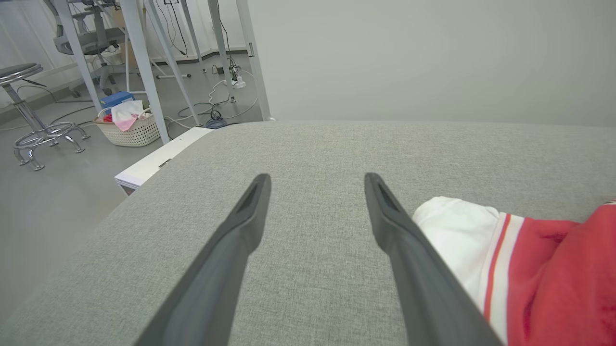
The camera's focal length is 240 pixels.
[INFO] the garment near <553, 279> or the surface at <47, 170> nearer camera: garment near <553, 279>
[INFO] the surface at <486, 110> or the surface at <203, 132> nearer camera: surface at <486, 110>
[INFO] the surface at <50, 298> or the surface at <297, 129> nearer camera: surface at <50, 298>
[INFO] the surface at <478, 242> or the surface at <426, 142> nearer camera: surface at <478, 242>
